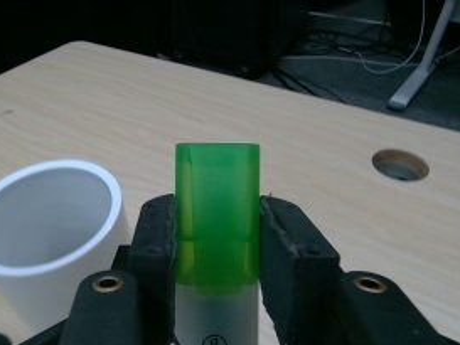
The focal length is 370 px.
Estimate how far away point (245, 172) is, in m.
0.092
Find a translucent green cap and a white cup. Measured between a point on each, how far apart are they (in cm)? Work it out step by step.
Translucent green cap: pixel (216, 165), depth ≈ 9.2 cm
White cup: pixel (44, 226), depth ≈ 24.1 cm
Gap in the image plane ≈ 10.3 cm
Depth gap = 24.1 − 9.2 = 14.9 cm
Total distance = √(gap in the image plane² + depth gap²) = √(10.3² + 14.9²) = 18.1 cm
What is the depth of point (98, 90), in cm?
50.3
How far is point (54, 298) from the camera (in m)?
0.184
